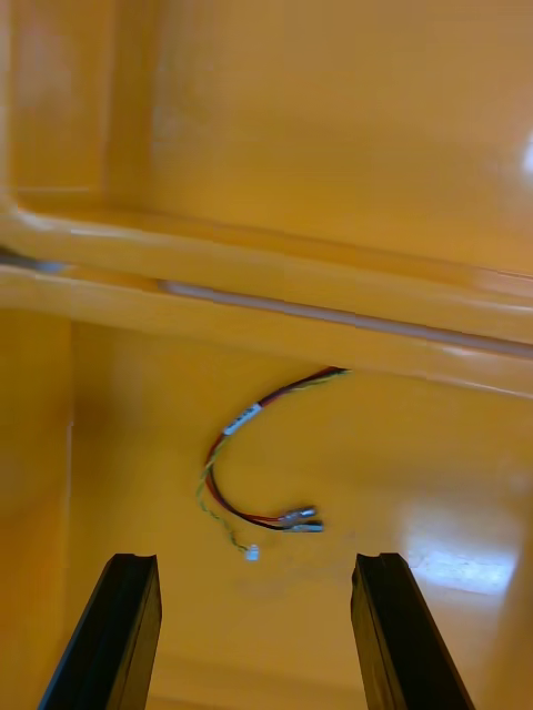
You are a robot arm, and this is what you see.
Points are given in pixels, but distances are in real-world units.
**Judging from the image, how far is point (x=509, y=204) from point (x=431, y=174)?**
37 mm

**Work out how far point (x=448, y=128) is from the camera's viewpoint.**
184 mm

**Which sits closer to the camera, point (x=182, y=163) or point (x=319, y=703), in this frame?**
point (x=182, y=163)

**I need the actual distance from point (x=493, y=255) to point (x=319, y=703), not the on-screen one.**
292 mm

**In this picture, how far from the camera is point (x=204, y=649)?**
274 mm

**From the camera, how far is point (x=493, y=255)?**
198 mm

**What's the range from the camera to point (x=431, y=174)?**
190 mm

